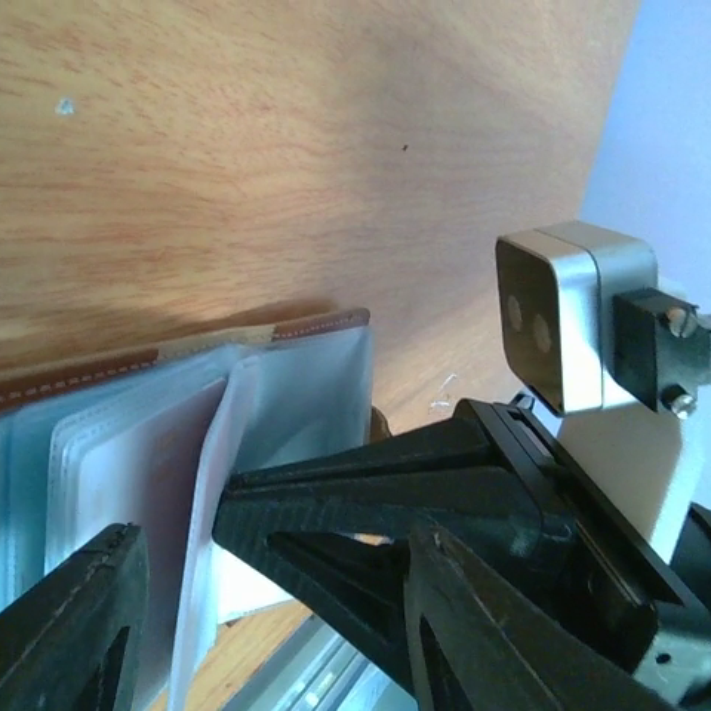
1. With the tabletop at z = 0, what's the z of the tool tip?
5.0cm
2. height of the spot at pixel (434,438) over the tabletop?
4.7cm
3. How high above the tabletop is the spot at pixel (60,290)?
0.0cm
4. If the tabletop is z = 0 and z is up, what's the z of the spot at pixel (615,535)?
9.8cm
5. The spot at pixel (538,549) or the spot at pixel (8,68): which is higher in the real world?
the spot at pixel (538,549)
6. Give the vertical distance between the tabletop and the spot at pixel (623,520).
9.8cm
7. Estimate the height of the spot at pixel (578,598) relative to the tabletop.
9.5cm
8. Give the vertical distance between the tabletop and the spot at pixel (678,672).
11.4cm
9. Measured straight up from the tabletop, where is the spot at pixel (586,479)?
8.8cm
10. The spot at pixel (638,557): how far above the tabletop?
10.3cm
